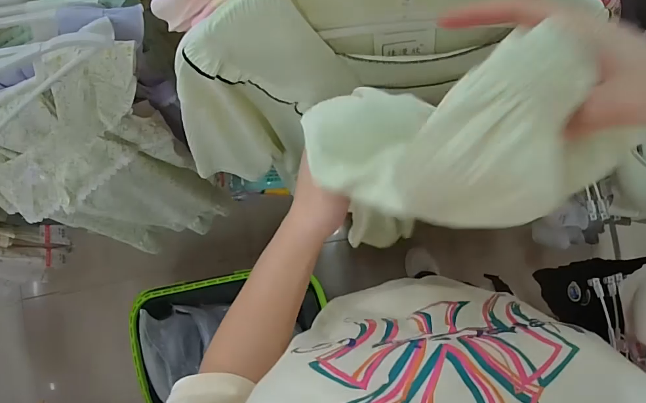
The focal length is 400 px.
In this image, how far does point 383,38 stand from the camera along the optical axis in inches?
14.05

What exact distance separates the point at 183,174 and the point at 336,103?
20.15 inches

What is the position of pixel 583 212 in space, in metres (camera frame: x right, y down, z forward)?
(0.550, 0.002, 0.730)

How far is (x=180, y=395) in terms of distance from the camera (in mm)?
296

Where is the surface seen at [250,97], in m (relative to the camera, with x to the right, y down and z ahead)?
(-0.075, -0.109, 0.402)

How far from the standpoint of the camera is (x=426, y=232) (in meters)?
1.323

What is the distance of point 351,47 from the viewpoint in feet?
1.179

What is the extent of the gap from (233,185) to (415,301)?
94.3 centimetres

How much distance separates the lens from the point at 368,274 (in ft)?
4.021

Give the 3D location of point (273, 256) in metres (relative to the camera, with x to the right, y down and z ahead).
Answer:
(-0.041, 0.044, 0.328)

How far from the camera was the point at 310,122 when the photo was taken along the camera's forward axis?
11.17 inches

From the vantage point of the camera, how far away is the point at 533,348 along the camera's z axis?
20.8 centimetres

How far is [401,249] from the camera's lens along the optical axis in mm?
1269

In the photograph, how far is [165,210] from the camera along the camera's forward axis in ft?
2.514
